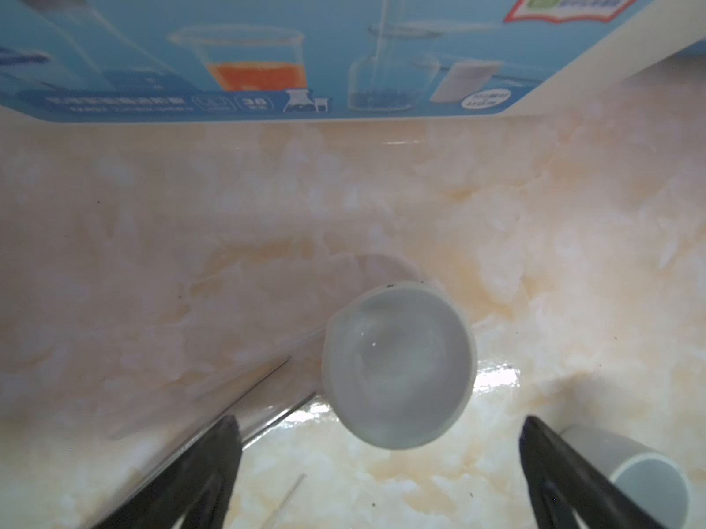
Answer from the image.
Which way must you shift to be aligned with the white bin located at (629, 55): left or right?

right

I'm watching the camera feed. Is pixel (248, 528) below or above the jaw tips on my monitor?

below

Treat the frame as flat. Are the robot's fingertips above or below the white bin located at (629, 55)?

below

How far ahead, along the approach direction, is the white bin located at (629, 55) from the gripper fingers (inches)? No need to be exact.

2

